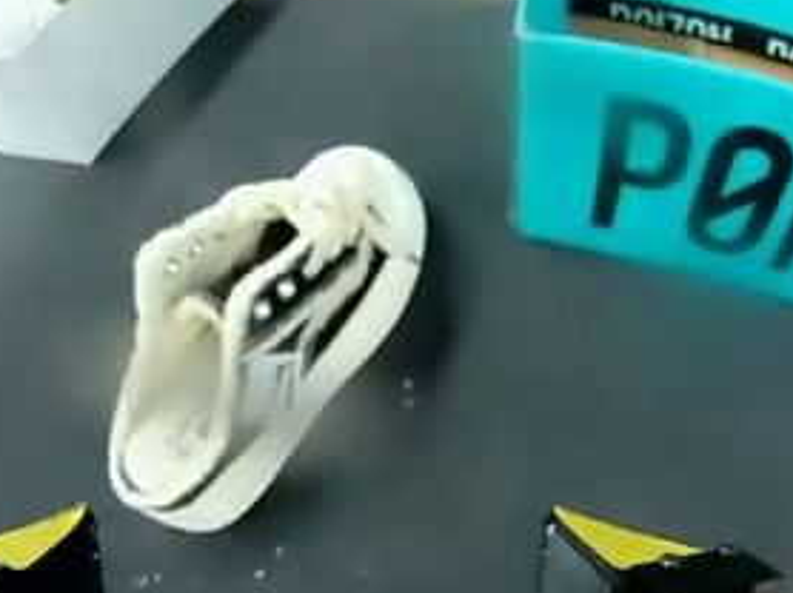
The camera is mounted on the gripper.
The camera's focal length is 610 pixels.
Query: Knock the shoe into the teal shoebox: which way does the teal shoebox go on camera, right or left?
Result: Right.
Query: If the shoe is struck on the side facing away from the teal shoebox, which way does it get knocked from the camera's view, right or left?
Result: Right.
